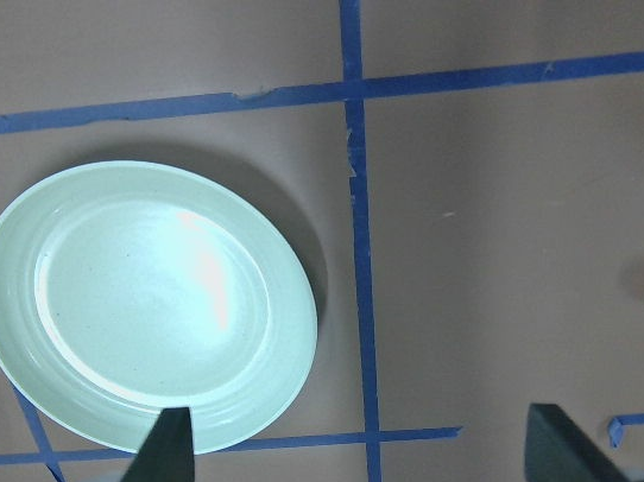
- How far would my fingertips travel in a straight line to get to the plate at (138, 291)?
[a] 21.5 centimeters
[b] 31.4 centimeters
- [a] 21.5 centimeters
